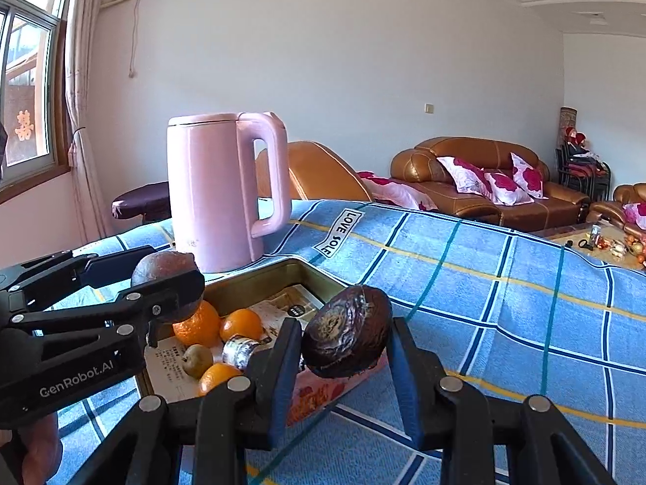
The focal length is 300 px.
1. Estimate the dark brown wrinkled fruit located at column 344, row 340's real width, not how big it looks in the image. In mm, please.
41 millimetres, roughly.
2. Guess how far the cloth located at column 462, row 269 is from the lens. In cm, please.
It's about 35.4 centimetres away.
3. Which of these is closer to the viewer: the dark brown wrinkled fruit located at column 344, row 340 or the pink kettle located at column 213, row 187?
The dark brown wrinkled fruit is closer to the camera.
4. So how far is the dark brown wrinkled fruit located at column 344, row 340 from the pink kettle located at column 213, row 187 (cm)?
I'd say 32.3 centimetres.
